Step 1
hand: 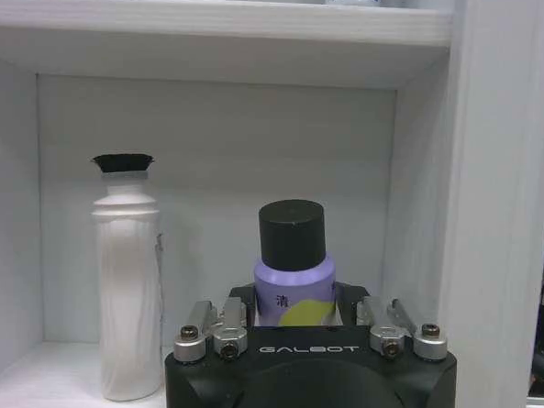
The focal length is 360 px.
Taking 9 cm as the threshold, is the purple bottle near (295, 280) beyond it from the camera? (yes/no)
Yes.
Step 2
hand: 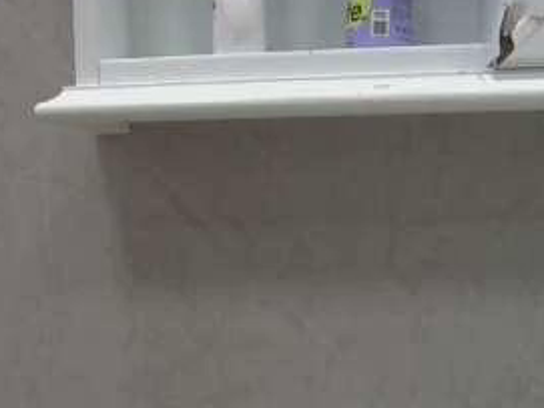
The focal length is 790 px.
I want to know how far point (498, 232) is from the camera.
Around 60.5 cm.
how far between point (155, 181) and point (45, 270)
Around 11.9 cm.
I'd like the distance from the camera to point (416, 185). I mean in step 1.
Around 21.1 cm.
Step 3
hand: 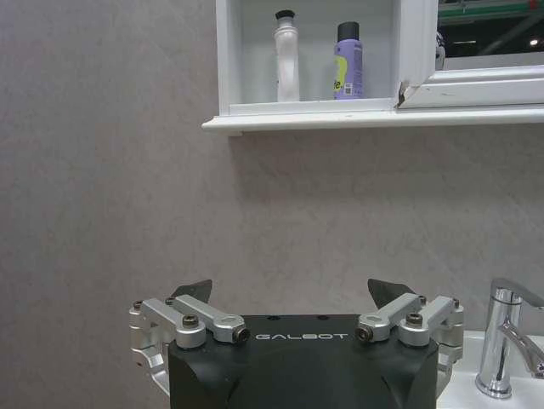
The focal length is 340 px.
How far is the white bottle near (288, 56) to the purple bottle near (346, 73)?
Around 9.9 cm.
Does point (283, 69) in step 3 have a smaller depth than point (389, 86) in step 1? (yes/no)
No.
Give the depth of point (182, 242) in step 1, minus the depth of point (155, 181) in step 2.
-36.3 cm.
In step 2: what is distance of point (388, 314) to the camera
Around 61.4 cm.
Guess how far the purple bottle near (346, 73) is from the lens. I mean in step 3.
Around 50.4 cm.
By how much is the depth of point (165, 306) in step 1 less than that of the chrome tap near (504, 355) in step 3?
24.7 cm.
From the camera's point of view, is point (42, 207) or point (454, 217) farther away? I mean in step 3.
Point (42, 207).
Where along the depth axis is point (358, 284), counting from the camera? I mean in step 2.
Around 61.6 cm.
